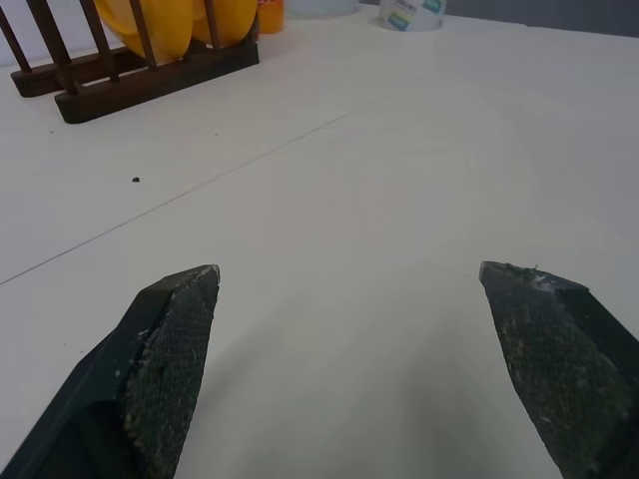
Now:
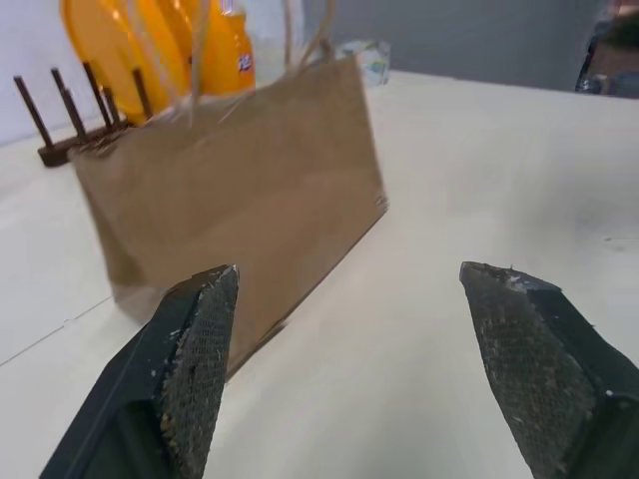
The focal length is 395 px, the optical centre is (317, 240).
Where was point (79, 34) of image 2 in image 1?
out of view
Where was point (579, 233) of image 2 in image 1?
out of view
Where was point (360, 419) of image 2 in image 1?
out of view
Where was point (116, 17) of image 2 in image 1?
out of view
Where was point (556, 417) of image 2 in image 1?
on the gripper
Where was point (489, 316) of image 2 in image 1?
on the gripper
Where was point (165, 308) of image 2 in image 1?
on the gripper
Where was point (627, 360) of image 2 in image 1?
on the gripper
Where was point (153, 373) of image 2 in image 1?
on the gripper
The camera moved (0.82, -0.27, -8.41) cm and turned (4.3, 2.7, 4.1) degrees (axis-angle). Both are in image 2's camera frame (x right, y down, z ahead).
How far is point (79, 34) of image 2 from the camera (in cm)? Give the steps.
Match in image 1: out of view, so can't triangulate
Depth by eye ≈ 45.0 cm
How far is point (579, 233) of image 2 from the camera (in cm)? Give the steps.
Match in image 1: out of view, so can't triangulate
Depth by eye ≈ 29.6 cm
